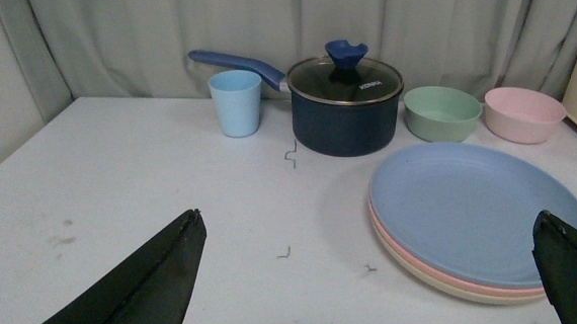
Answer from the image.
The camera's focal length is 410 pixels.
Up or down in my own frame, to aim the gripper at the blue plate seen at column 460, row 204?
down
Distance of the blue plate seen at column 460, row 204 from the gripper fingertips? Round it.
about 41 centimeters
